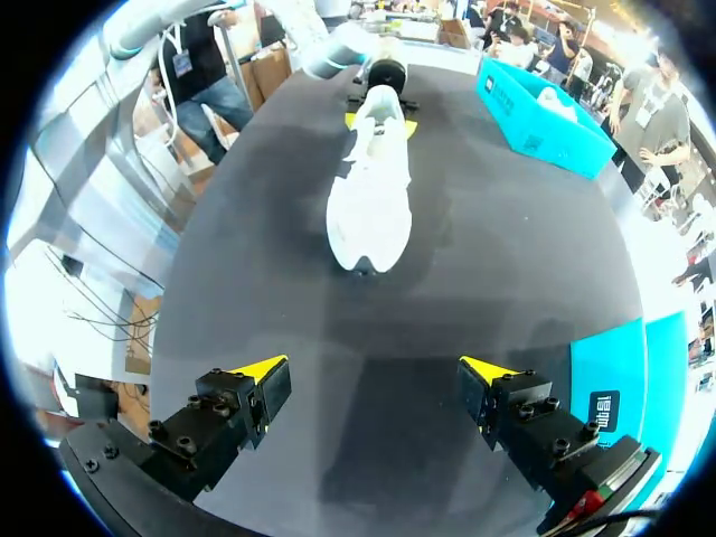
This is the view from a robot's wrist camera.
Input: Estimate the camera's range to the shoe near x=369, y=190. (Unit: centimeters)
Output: 24.6 cm
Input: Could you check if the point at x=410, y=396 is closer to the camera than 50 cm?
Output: yes
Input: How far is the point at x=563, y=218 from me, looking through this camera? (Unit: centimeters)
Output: 33.8 cm
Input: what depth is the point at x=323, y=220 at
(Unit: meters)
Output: 0.323 m
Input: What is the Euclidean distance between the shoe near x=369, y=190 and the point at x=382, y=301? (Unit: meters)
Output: 0.128 m
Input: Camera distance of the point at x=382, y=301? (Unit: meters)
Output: 0.278 m
